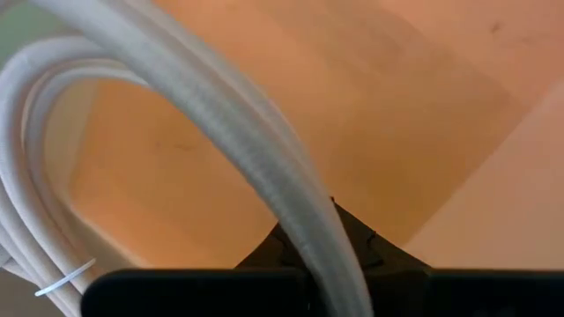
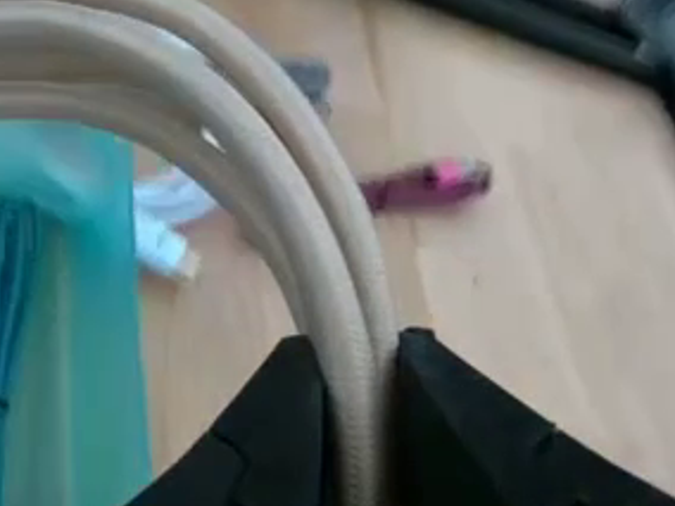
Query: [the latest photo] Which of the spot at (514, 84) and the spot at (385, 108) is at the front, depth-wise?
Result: The spot at (385, 108), by the look of it.
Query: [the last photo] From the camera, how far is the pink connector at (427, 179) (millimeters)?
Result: The pink connector at (427, 179) sits about 428mm away.
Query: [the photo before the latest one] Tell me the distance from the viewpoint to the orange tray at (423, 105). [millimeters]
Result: 104mm from the camera.
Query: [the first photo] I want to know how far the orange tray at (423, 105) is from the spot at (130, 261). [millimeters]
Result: The distance is about 163mm.
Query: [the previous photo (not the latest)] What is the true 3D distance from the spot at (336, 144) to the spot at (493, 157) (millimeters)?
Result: The distance is about 58mm.
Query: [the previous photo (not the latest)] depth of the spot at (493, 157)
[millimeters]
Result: That's 105mm.
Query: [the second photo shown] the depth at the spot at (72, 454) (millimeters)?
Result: 262mm.
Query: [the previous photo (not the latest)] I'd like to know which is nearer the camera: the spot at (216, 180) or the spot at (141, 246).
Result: The spot at (216, 180) is nearer the lens.
